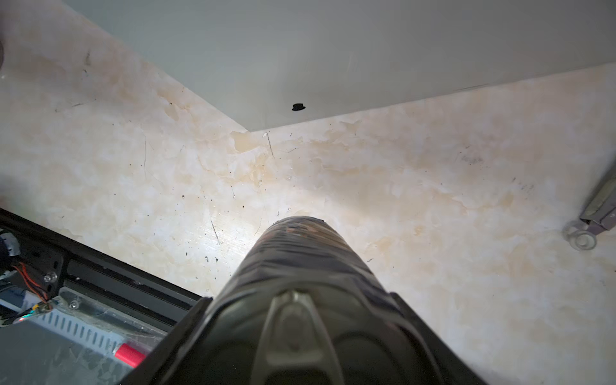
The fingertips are 20.2 centimetres off the floor.
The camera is 29.4 centimetres above the floor.
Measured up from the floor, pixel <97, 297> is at 0.0 centimetres.
